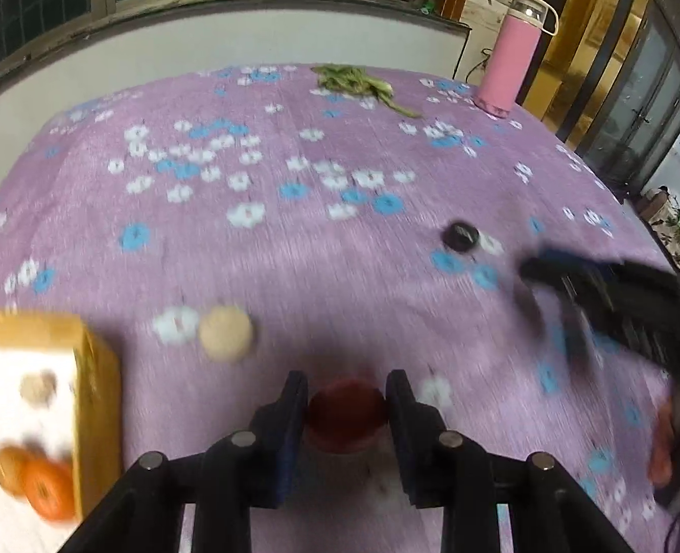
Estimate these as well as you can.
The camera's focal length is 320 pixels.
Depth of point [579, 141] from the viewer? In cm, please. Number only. 112.4
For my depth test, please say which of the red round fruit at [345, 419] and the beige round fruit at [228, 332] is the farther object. beige round fruit
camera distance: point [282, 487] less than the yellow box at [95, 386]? Yep
